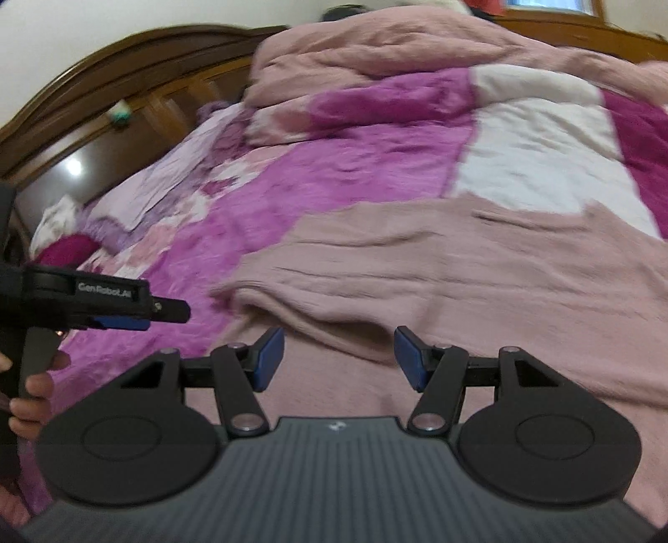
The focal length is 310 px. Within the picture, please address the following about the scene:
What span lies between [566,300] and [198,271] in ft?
1.346

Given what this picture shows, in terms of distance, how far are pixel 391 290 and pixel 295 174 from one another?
0.397 meters

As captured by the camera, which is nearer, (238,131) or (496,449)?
(496,449)

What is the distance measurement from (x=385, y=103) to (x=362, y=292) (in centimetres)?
49.9

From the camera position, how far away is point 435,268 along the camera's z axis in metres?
0.263

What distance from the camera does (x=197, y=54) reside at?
3.988 ft

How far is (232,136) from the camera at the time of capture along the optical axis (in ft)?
2.701

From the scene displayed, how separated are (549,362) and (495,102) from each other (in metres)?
0.560

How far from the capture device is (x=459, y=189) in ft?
1.248

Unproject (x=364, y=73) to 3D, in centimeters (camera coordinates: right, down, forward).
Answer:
(7.0, -50.2, 73.7)

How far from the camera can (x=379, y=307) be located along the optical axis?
23.5 cm

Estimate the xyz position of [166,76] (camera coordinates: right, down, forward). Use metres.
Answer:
(-0.802, -0.843, 1.099)

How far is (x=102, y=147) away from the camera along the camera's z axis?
0.857 metres

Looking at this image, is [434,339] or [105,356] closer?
[434,339]

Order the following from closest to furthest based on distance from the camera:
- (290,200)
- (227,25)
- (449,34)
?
(290,200) → (449,34) → (227,25)

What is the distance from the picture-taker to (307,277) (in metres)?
0.282

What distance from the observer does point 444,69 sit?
61.9 centimetres

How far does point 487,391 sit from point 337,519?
155 millimetres

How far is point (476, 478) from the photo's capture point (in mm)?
39

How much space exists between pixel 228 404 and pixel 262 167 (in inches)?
26.97

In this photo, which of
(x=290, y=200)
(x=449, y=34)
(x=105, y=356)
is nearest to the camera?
(x=105, y=356)

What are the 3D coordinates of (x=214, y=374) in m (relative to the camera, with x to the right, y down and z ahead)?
(-0.034, 0.032, 0.076)

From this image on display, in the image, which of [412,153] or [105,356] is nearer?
[105,356]
